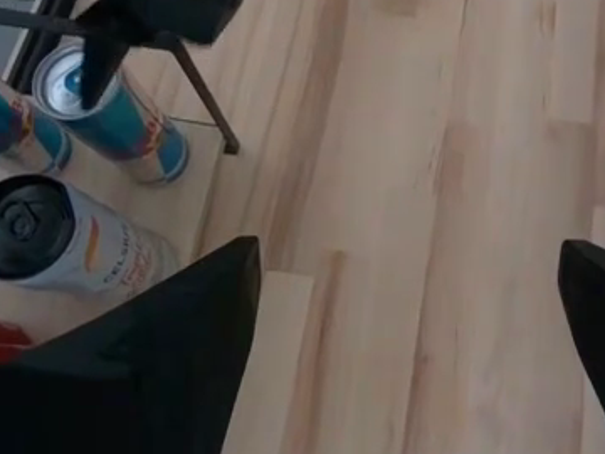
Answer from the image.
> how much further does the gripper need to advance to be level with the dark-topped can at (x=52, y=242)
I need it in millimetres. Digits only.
142
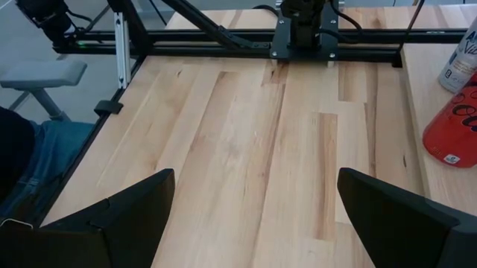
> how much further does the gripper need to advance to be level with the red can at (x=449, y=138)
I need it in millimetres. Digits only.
145
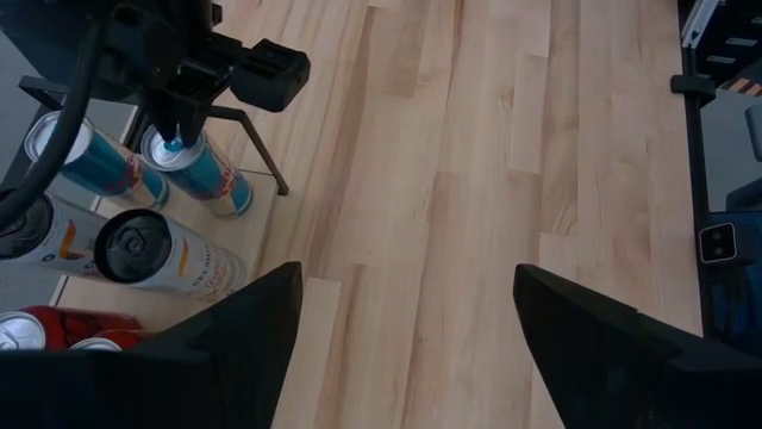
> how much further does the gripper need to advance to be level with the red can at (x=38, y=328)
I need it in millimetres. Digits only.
138
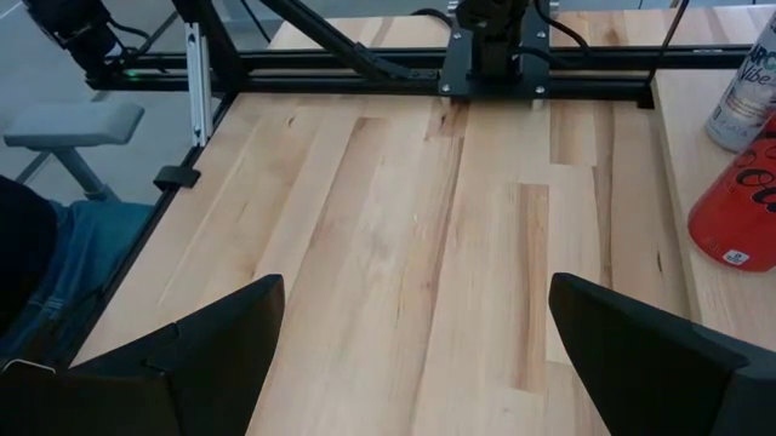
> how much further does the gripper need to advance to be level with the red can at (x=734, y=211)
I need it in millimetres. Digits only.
144
